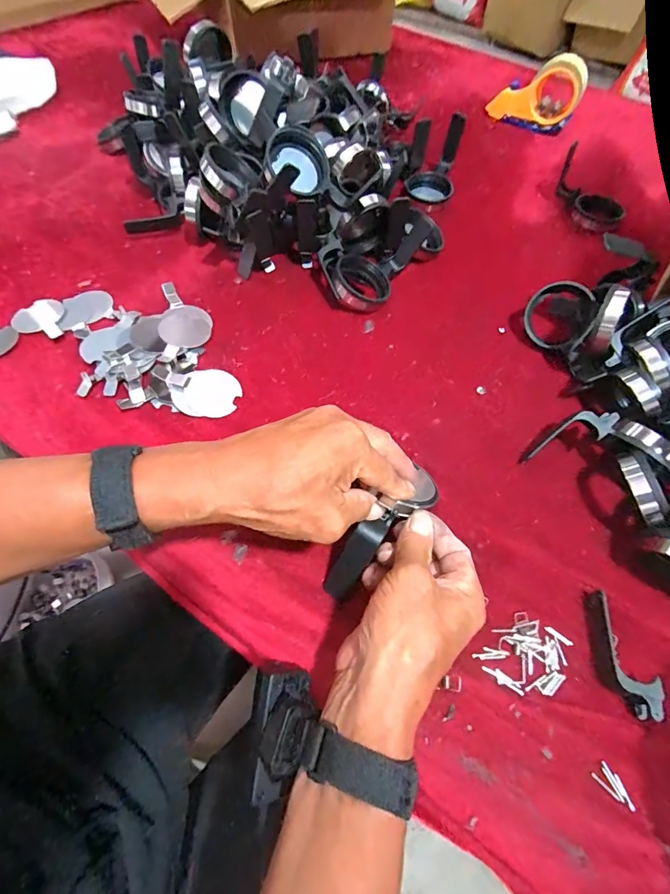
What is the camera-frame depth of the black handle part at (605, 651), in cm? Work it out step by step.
Opposite edges: (584, 599), (663, 721)
Actual size across the view ≈ 11.0 cm
Size in pixels = √((663 − 584)² + (721 − 599)²) = 145 px
Focal length ≈ 410 px
Distance from the camera = focal length × actual size / size in pixels = 410 × 11.0 / 145 = 31.1 cm
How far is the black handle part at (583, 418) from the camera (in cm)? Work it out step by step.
Opposite edges: (524, 452), (615, 424)
Actual size across the view ≈ 9.0 cm
Size in pixels = √((615 − 524)² + (452 − 424)²) = 95 px
Distance from the camera = focal length × actual size / size in pixels = 410 × 9.0 / 95 = 38.8 cm
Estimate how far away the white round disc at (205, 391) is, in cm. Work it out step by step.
Opposite edges: (169, 393), (242, 393)
Actual size across the view ≈ 7.7 cm
Size in pixels = 242 − 169 = 73 px
Distance from the camera = focal length × actual size / size in pixels = 410 × 7.7 / 73 = 43.2 cm
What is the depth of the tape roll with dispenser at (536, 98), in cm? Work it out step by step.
Opposite edges: (493, 120), (584, 60)
Actual size across the view ≈ 20.1 cm
Size in pixels = √((584 − 493)² + (120 − 60)²) = 109 px
Distance from the camera = focal length × actual size / size in pixels = 410 × 20.1 / 109 = 75.6 cm
